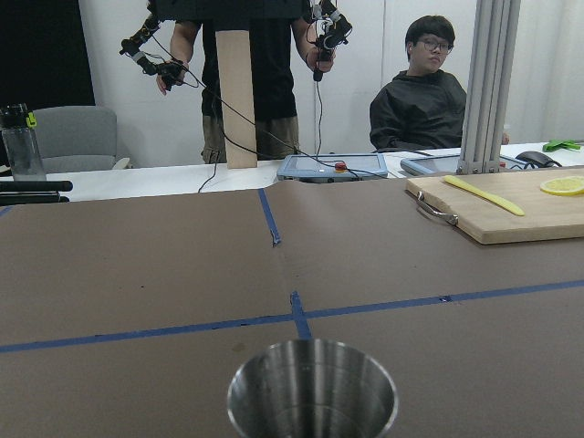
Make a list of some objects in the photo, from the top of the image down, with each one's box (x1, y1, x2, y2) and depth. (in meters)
- clear water bottle: [0, 103, 47, 181], 0.953 m
- gray office chair: [33, 106, 130, 173], 2.162 m
- green object: [542, 140, 580, 152], 1.424 m
- black computer mouse: [516, 151, 561, 168], 1.219 m
- wooden cutting board: [406, 167, 584, 245], 0.519 m
- yellow plastic knife: [443, 175, 525, 216], 0.568 m
- lemon slice: [540, 176, 584, 195], 0.613 m

